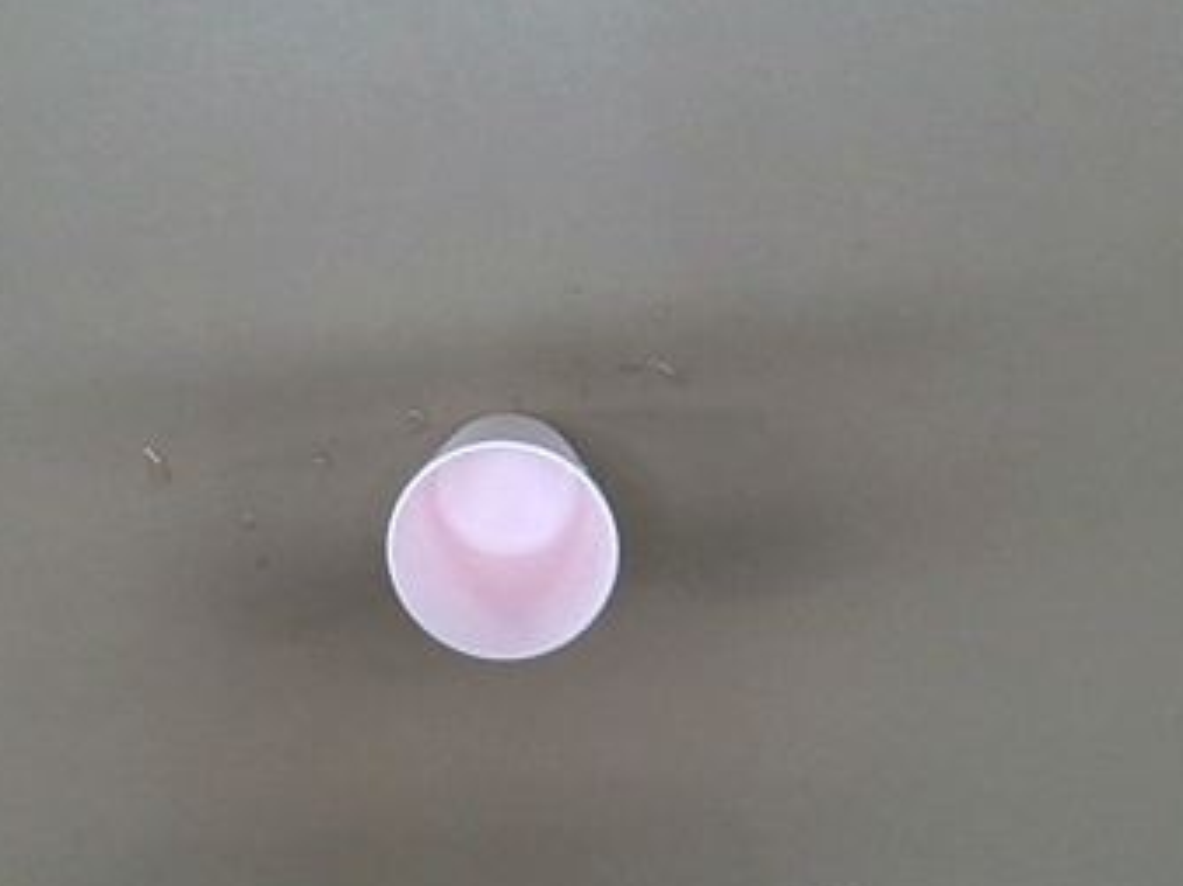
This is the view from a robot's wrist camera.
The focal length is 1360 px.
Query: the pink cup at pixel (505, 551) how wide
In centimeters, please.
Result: It's about 8.1 cm across.
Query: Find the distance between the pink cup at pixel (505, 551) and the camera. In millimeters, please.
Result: Somewhere near 533 mm.
